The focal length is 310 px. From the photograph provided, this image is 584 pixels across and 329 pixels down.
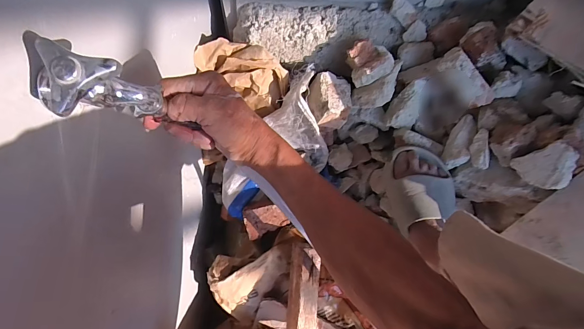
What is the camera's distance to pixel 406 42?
2.100 feet

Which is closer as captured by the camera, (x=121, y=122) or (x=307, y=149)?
(x=121, y=122)

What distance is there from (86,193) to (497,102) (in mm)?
618

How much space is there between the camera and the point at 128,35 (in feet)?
1.146

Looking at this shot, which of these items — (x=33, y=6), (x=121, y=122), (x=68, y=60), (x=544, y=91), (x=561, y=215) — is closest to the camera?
(x=68, y=60)

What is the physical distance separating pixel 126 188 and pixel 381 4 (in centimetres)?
56.9

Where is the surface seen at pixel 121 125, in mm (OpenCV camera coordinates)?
(-191, -44, 350)

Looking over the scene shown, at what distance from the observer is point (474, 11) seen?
64.1cm

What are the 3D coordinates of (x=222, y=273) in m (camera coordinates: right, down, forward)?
(-0.137, 0.216, 0.618)

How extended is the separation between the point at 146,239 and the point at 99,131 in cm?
19.0

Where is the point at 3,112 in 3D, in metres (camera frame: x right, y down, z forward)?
(-0.185, -0.034, 0.200)

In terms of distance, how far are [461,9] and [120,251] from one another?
742 millimetres

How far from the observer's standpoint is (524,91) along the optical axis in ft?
1.823

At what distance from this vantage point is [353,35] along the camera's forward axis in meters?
0.624

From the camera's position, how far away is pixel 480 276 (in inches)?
13.85

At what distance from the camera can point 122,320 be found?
0.388 metres

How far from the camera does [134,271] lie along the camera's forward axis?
408mm

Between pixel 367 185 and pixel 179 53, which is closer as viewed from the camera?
pixel 179 53

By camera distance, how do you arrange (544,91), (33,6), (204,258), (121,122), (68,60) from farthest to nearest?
(204,258)
(544,91)
(121,122)
(33,6)
(68,60)

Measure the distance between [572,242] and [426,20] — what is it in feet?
1.515

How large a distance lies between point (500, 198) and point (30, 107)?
2.115ft

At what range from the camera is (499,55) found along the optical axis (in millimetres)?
552

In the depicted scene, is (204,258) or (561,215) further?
(204,258)
